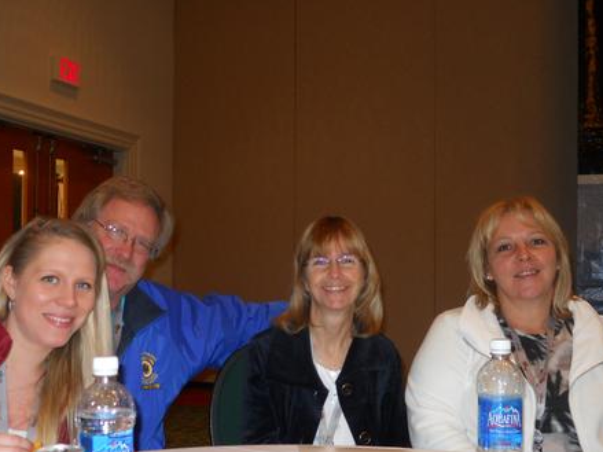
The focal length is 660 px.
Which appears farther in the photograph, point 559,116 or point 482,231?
point 559,116

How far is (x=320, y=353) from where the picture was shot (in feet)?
7.39

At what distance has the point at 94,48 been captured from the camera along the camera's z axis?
5.76m

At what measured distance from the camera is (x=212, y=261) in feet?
21.8

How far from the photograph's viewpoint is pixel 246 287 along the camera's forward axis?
652 cm

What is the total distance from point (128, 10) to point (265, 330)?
4.80 meters

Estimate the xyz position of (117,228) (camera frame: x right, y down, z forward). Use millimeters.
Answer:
(-635, 9, 2232)

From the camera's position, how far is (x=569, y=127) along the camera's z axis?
5638 mm

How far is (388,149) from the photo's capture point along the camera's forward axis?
6.14 meters

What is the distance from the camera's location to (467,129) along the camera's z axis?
5906mm

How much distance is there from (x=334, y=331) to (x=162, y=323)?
1.95ft

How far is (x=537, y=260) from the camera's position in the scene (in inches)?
83.3

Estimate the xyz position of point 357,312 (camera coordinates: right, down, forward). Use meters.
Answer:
(0.20, 0.31, 2.33)

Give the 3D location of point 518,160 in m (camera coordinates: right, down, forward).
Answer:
(1.81, -0.55, 5.73)

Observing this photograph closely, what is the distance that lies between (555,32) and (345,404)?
461 centimetres

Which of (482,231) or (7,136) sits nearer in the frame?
(482,231)

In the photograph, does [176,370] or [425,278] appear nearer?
[176,370]

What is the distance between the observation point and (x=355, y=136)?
6.25 meters

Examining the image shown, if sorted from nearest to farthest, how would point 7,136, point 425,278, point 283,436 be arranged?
point 283,436, point 7,136, point 425,278

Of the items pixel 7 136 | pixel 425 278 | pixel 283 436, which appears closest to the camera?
pixel 283 436

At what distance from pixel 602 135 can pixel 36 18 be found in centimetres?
444

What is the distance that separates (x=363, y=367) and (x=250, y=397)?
380 mm

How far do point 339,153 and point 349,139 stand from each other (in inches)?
6.1
